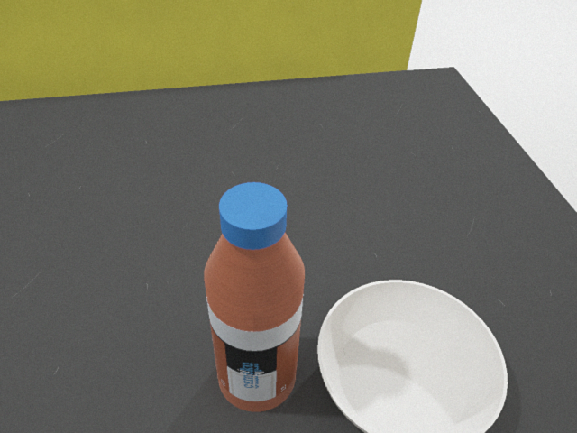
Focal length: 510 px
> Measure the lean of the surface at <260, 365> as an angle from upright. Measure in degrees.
around 0°
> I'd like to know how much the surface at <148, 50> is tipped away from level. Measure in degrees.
around 90°
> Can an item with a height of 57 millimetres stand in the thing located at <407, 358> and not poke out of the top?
no
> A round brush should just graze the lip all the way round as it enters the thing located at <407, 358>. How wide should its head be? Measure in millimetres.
around 112 millimetres
